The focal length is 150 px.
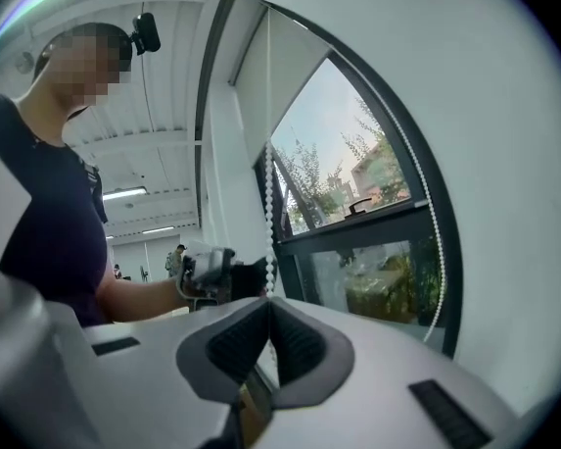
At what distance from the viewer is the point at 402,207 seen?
0.299 metres

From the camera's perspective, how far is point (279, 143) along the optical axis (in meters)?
0.889

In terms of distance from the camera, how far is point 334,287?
900 millimetres

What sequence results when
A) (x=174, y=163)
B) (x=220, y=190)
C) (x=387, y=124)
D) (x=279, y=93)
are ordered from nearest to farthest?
(x=387, y=124) < (x=279, y=93) < (x=220, y=190) < (x=174, y=163)

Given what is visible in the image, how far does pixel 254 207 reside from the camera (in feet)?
2.682

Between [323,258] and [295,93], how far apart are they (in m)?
0.898

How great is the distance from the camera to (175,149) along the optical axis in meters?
1.824

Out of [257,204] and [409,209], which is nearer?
[409,209]

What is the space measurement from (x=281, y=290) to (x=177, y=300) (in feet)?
2.107

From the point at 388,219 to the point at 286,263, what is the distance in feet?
1.967

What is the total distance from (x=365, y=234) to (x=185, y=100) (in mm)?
2089

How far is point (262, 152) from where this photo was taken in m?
0.805

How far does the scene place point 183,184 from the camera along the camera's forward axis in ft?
9.357

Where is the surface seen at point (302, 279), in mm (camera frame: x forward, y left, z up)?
(860, -132, -335)

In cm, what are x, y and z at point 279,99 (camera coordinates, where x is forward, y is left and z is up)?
(56.5, -0.2, 58.0)

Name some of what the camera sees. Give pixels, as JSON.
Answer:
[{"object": "bead chain", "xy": [268, 218]}, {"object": "white blind", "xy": [296, 62]}]

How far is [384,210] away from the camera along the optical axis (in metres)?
0.343

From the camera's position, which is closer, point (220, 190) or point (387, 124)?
point (387, 124)
